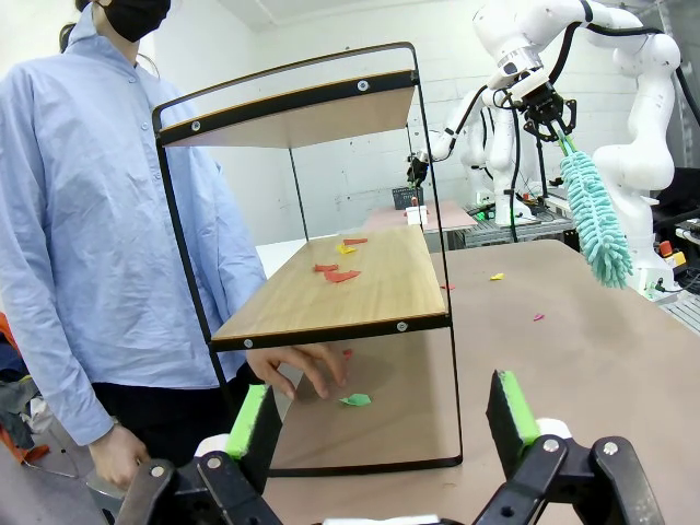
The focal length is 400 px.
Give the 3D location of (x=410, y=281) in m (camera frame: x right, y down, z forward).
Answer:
(0.059, 0.013, 0.380)

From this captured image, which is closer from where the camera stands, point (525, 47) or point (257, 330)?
point (257, 330)

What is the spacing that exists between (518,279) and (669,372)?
432 mm

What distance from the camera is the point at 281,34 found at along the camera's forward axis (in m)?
3.293

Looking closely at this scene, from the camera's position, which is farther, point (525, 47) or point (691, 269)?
point (691, 269)

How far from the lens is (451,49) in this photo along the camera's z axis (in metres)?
3.251

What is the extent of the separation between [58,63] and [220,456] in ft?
1.847

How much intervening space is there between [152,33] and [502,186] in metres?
2.008

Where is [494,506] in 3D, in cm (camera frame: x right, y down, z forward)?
(3.1, 5.2, 7.1)

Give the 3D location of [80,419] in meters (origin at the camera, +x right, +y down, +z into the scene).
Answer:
(-0.317, 0.177, 0.366)

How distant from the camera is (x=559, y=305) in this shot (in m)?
0.621

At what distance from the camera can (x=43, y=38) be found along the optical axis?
1040mm

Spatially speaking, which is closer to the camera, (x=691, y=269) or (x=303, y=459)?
(x=303, y=459)

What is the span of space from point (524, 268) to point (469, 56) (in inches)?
126.90

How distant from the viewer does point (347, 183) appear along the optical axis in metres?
3.595

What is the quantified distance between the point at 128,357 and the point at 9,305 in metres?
0.171

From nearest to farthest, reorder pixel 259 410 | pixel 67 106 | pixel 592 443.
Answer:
pixel 259 410 < pixel 592 443 < pixel 67 106

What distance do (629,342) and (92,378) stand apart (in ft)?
2.386

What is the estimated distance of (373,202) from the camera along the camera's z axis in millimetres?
3617

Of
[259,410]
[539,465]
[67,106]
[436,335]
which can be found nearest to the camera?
[539,465]

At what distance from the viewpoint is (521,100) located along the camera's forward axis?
0.662 m

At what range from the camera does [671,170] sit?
0.681 m

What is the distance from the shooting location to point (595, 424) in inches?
13.14
